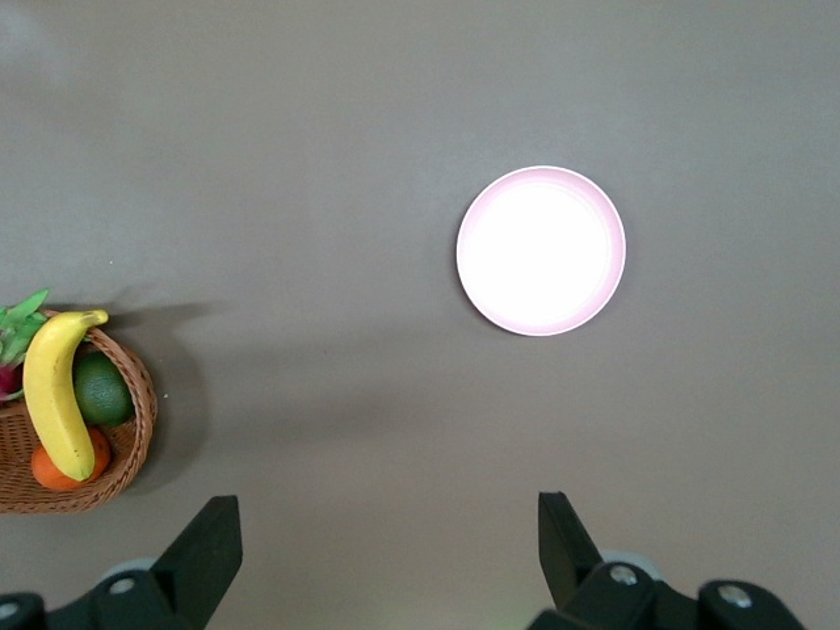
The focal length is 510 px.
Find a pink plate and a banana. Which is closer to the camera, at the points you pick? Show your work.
Pink plate: pixel (541, 236), depth ≈ 59.8 cm
Banana: pixel (47, 366), depth ≈ 53.2 cm
Depths: 53.2 < 59.8
Closer to the camera: banana
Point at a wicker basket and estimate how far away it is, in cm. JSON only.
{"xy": [21, 492], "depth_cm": 61.6}
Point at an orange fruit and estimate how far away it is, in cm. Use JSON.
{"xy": [47, 475], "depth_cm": 56.9}
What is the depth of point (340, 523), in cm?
66.2
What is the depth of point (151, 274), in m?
0.624
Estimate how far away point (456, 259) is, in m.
0.614
